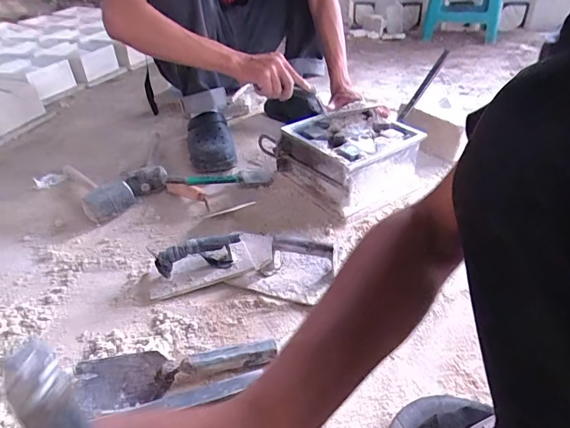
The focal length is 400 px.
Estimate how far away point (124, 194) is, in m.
0.882
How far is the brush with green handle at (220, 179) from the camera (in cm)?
94.3
